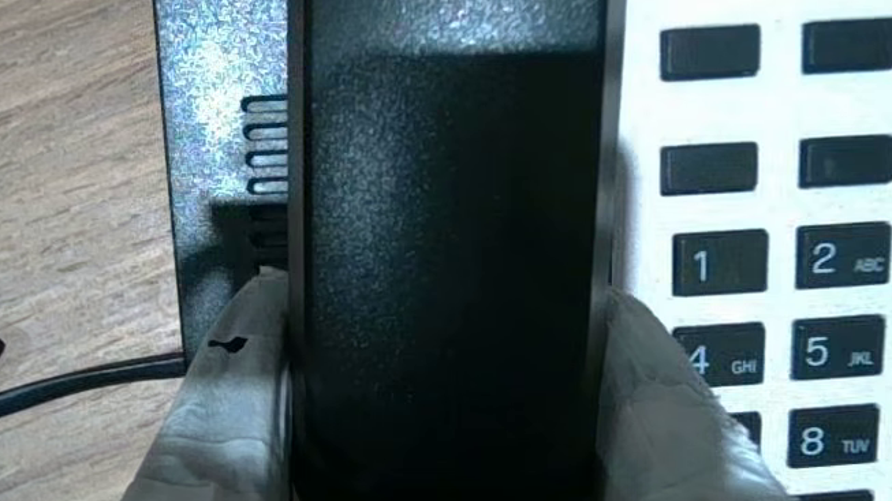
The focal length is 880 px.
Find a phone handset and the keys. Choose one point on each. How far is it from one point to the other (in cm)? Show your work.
Phone handset: pixel (454, 255), depth ≈ 11.2 cm
Keys: pixel (855, 255), depth ≈ 14.0 cm
Offset across the image ≈ 6.8 cm
Depth offset = 14.0 - 11.2 = 2.8 cm
Distance = √(offset across the image² + depth offset²) = √(6.8² + 2.8²) = 7.4 cm
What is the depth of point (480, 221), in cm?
11.1
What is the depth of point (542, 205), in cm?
11.0
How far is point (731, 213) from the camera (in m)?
0.138
